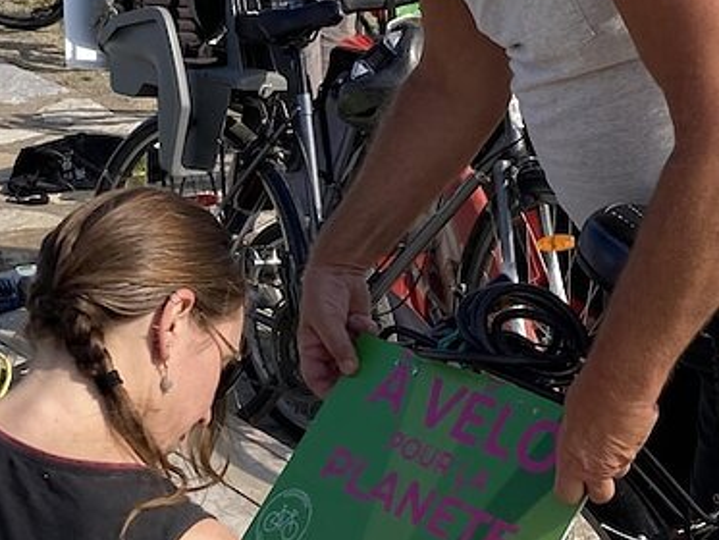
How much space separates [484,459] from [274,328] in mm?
2455

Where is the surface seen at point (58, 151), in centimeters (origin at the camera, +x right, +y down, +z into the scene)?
(-109, -43, 670)

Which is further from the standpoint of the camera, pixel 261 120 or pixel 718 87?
pixel 261 120

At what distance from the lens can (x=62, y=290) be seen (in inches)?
81.5

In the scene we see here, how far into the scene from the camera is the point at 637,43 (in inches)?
78.6

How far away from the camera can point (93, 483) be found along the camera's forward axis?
195cm

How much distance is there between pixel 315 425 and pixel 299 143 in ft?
7.14

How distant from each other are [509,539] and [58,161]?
4.63 metres

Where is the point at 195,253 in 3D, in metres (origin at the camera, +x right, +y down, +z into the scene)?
(-0.19, -0.02, 2.12)

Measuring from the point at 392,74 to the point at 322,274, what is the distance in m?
1.71

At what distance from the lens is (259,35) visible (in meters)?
4.66

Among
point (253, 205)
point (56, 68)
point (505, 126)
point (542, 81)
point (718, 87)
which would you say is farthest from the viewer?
point (56, 68)

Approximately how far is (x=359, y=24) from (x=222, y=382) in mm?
3586

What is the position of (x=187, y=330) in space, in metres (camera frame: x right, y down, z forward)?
(-0.20, 0.07, 2.11)

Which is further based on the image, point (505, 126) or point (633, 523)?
point (505, 126)

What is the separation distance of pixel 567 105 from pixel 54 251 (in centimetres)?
66

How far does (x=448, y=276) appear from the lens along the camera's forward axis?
4.39 meters

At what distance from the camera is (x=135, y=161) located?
5603mm

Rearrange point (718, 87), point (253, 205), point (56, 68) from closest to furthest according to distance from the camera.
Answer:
point (718, 87) < point (253, 205) < point (56, 68)

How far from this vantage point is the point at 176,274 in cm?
209

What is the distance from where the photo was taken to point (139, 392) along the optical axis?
2071 mm

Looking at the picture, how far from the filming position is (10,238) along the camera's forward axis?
642 cm

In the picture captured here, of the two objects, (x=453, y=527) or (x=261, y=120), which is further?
(x=261, y=120)
